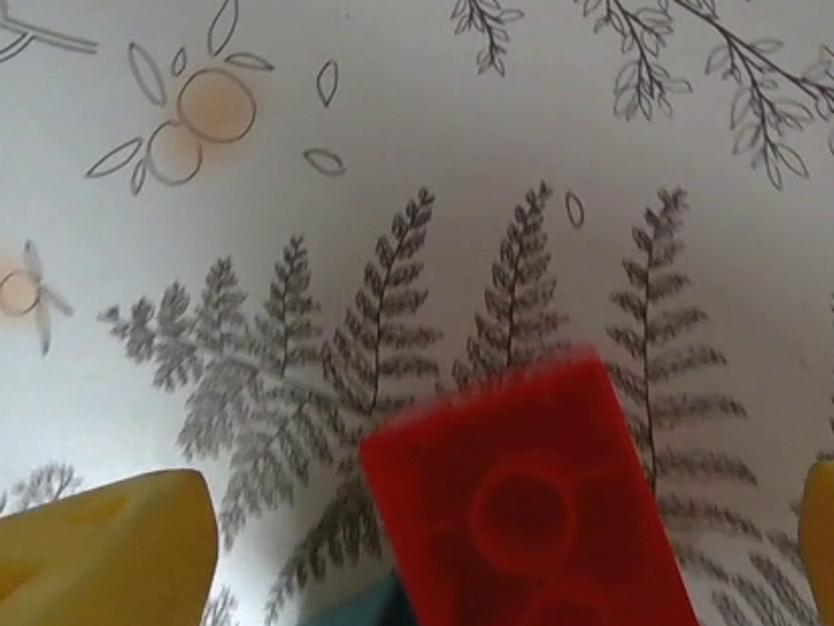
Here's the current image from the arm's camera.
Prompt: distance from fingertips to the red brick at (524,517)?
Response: 0.4cm.

